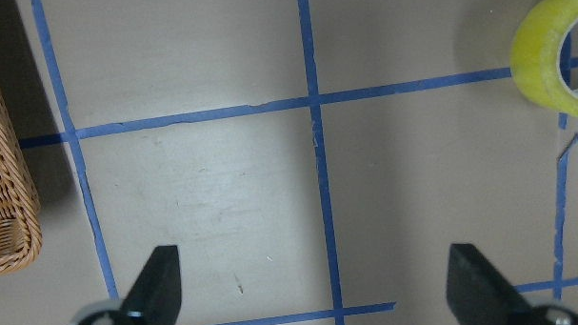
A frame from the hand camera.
Q1. Would moving the gripper 100 mm in its pointing direction leave it still before the tape? Reply YES or NO.
A1. YES

Q2. Find the left/right offset of the tape relative to the tips of the gripper. Use mm.
A2. Something like 203 mm to the right.

Q3. Looking at the wrist camera feed, what's the up/down separation between the tape and the gripper's pointing line (mm)?
A3. I'd say 89 mm up.

